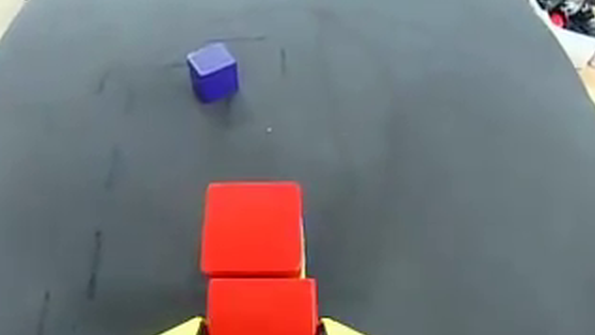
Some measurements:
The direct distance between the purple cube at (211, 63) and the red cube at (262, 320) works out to 23.3 centimeters.
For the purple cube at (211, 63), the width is 3.6 centimeters.
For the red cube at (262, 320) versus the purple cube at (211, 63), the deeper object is the purple cube.
